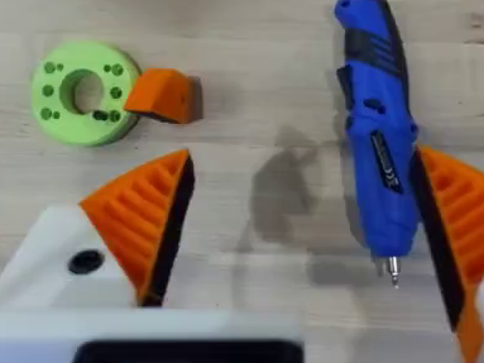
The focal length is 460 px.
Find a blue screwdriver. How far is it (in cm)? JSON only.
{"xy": [372, 75], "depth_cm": 35.3}
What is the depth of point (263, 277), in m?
0.384
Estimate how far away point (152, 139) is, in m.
0.396
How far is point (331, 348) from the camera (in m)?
0.378
